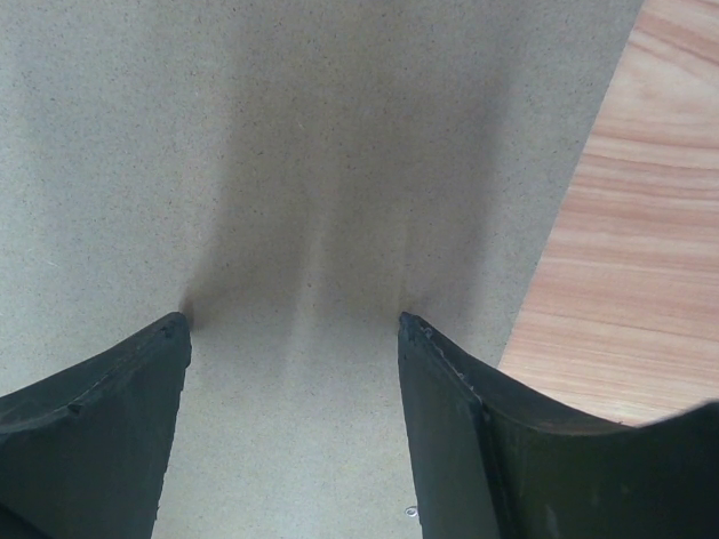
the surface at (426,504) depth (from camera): 11.0 cm.
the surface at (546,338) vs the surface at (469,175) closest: The surface at (469,175).
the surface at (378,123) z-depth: 13.1 cm.
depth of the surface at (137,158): 12.8 cm.
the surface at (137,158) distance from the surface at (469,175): 9.1 cm.
